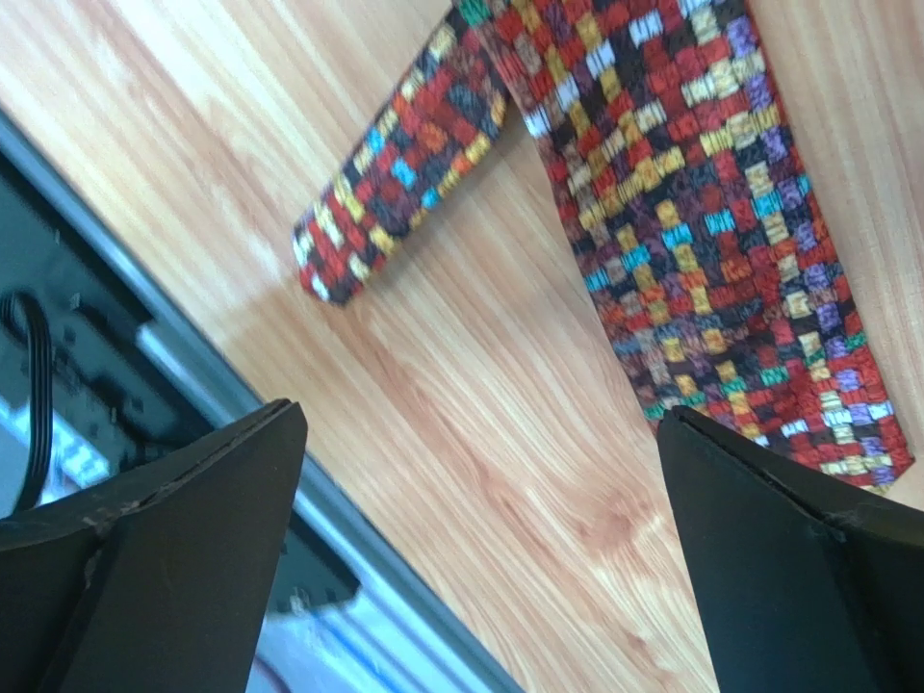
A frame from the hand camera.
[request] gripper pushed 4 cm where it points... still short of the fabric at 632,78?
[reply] Yes
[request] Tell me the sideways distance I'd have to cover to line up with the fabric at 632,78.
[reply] 40 mm right, more or less.
